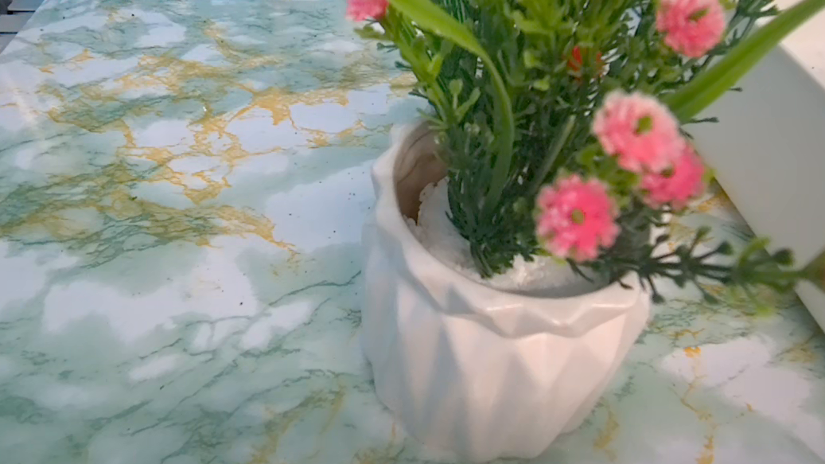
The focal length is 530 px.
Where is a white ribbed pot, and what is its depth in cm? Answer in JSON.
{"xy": [493, 366], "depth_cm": 14.1}
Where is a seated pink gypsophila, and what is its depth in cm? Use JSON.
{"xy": [578, 230], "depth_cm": 7.2}
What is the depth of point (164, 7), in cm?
37.7
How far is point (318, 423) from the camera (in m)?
0.189
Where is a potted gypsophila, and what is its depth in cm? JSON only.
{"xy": [567, 5], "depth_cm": 8.8}
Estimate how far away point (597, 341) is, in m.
0.138
